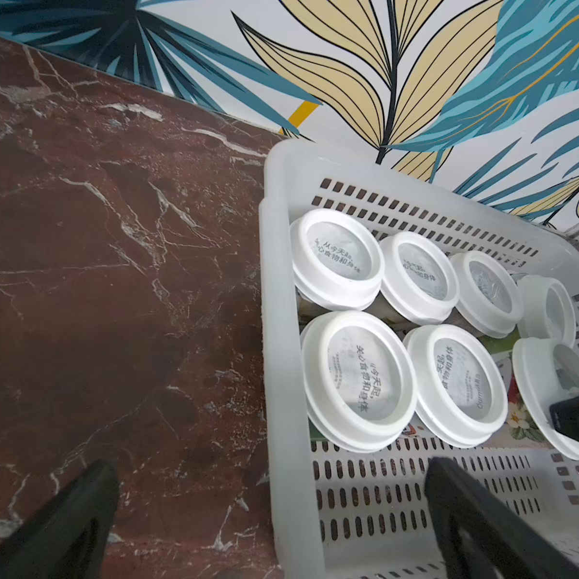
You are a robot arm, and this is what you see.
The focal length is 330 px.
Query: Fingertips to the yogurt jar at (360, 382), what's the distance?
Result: The gap is 10.0 cm.
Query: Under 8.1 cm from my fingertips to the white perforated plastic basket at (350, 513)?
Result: Nope
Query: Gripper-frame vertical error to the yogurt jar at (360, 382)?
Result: Shift 3.8 cm down.
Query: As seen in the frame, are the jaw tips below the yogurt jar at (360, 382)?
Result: Yep.
